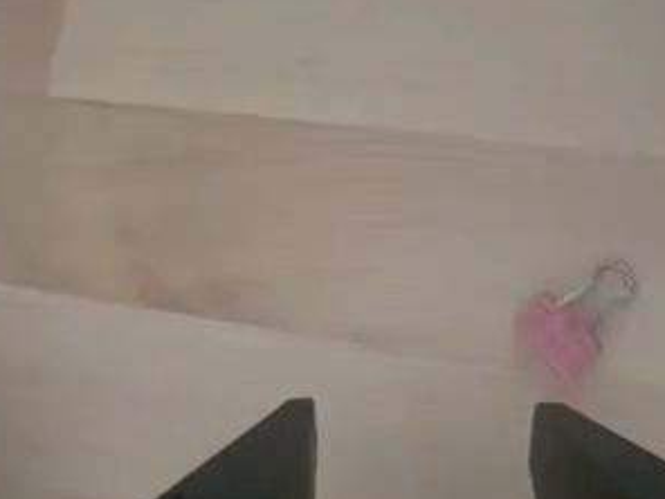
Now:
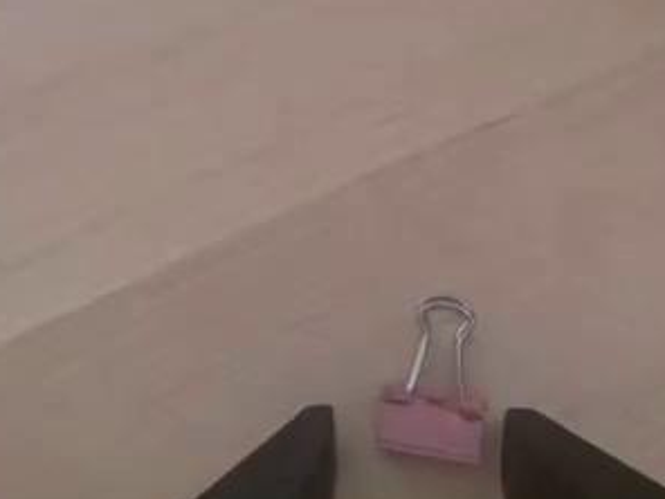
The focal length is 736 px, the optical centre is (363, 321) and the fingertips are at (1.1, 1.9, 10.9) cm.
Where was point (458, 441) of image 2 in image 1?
[569, 358]
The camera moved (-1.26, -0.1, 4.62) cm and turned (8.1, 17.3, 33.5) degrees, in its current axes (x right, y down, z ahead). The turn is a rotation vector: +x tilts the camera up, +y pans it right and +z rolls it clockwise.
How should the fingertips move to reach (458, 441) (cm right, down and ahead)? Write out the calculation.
Same point in image 1: (569, 358)
Lens distortion: small
Without the rotation = (569, 358) rotated by (-8.1, -17.3, -33.5) degrees = (370, 400)
Shift in x = 370 − 458 = -88 px
Pixels from centre = 370 − 363 = 7 px
Depth = (focal length × move right − pixels from centre × move ahead) ÷ shift = (736 × (-1.26) − 7 × 4.62) ÷ (-88) = (-927.36 − 32.34) ÷ (-88) = -959.7 ÷ (-88) = 10.9 cm
Right of the camera = (x − centre x) × depth ÷ focal length = (458 − 363) × 10.9 ÷ 736 = 1.4 cm
Down from the camera = (y − centre y) × depth ÷ focal length = (441 − 321) × 10.9 ÷ 736 = 1.8 cm
Offset = (right, down, depth) − fingertips = (1.4, 1.8, 10.9) − (1.1, 1.9, 10.9) = (0.3, -0.1, 0.0) cm
Is that point where the fingertips would close? yes
